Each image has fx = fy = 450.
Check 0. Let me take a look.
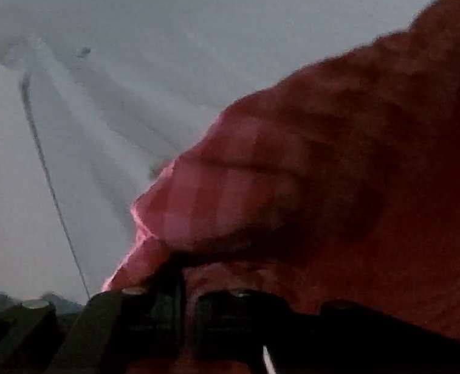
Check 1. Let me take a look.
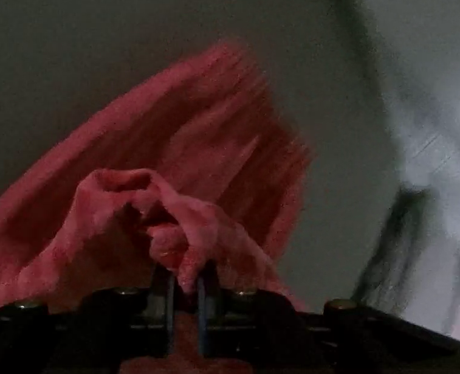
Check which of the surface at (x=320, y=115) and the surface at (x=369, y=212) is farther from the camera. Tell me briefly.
The farther one is the surface at (x=369, y=212).
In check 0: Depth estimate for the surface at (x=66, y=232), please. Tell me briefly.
I'd estimate 98.0 cm.
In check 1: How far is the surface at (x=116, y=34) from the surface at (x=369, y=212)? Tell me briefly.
About 46.2 cm, straight-line.
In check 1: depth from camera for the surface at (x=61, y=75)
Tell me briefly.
25.1 cm, roughly.
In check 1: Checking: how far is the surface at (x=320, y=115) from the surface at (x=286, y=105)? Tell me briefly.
Just about 7.0 cm.
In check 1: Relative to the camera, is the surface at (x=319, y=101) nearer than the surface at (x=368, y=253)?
yep
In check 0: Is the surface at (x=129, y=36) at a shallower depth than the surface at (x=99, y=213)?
yep
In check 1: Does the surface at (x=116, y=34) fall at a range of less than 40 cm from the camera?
yep
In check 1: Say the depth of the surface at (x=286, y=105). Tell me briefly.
Depth: 42.5 cm.
